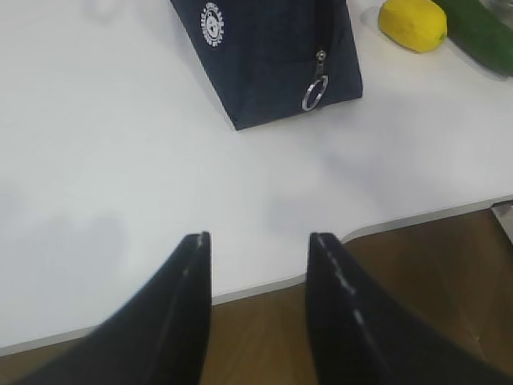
Does the white logo at <211, 21> appear on the left or right relative to the tool tip?
left
In the approach direction, what's the distance between the fingertips and the white logo at <211, 21>? Give it in mm. A rough figure will do.
274
What vertical offset, in the gripper frame, lies between the white logo at <211, 21> and the gripper's approach axis? Give it in mm. A rough figure will do.
up: 30
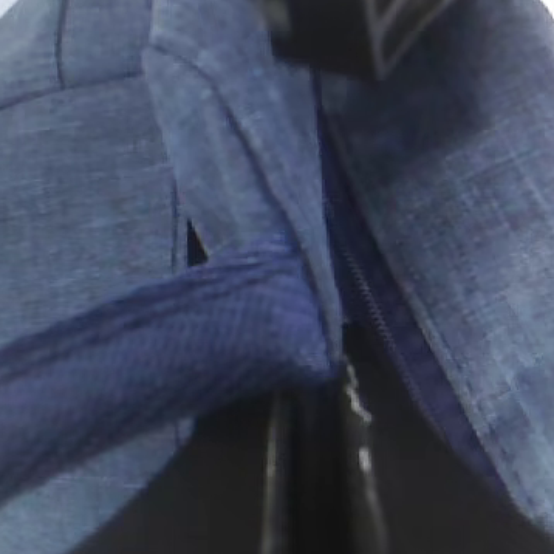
Does the bag fabric at <471, 293> appear on the left or right relative to the tool tip?
right
In the approach direction, what's the distance between the fingertips and the bag fabric at <471, 293>? Give it in mm. A rough figure will do.
7
What vertical offset, in the gripper frame, lies between the bag fabric at <471, 293> and the gripper's approach axis? Give it in mm. A rough figure will do.
up: 12
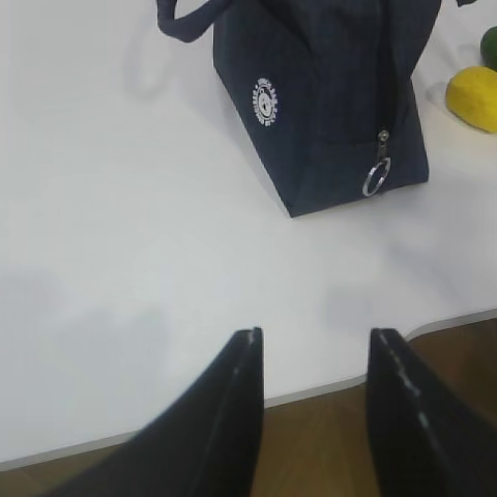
Does the handle at <187, 28> appear on the left or right relative to the tool tip?
left
In the approach direction, what's the distance between the fingertips and the white logo at <266, 104>? Give it in mm. A rough figure will do.
272
What vertical offset, in the gripper frame, lies between the white logo at <266, 104> and the gripper's approach axis? Give it in mm. A rough figure will do.
up: 27
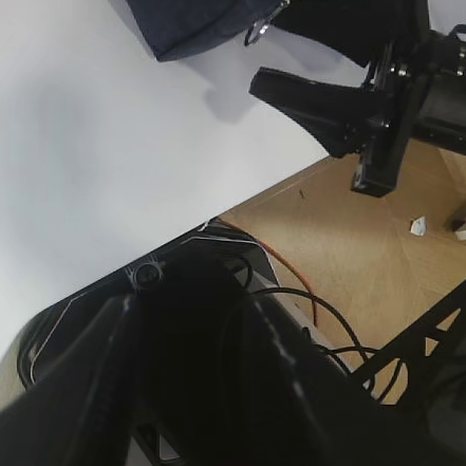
In the approach direction, what's the distance between the fingertips and the bag fabric at <190, 5>? Give it in mm. A rough figure will do.
232
What vertical offset, in the gripper frame, lies between the bag fabric at <190, 5> and the gripper's approach axis? Give it in mm. A rough figure will do.
up: 68
